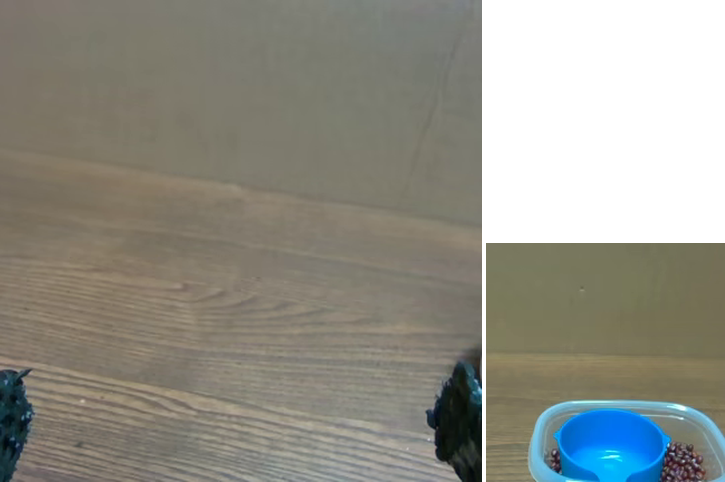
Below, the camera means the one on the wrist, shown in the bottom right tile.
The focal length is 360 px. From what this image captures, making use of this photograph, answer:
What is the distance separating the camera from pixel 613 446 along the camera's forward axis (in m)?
0.34

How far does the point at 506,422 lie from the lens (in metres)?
0.44

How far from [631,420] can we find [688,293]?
0.34m

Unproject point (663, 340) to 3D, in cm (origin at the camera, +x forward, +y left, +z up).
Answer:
(64.4, -9.6, 3.7)

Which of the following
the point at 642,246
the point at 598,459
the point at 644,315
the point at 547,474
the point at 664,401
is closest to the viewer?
the point at 547,474

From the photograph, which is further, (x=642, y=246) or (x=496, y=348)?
(x=496, y=348)

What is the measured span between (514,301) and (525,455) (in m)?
0.30

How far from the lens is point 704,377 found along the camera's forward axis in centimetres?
58.8

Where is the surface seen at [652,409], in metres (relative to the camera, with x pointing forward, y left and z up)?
(0.354, -0.044, -0.045)

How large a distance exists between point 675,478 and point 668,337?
0.35m

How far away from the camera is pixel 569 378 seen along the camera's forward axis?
55.5cm

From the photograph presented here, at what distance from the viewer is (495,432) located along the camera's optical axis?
41.7 centimetres

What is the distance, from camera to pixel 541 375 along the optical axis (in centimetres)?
55.7

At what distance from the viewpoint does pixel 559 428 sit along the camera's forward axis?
1.094 ft

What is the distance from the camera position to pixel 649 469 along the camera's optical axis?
26.7cm

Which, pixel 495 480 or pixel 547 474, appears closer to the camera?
pixel 547 474

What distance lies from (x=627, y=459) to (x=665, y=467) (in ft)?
0.11

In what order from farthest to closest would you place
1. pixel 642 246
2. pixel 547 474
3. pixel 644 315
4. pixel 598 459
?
pixel 644 315, pixel 642 246, pixel 598 459, pixel 547 474

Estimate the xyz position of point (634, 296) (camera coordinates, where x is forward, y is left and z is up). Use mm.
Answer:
(608, -45, 107)

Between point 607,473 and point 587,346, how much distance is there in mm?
396

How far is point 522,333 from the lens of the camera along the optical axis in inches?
24.38

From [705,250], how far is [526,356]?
335 mm

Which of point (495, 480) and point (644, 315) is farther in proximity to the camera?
point (644, 315)
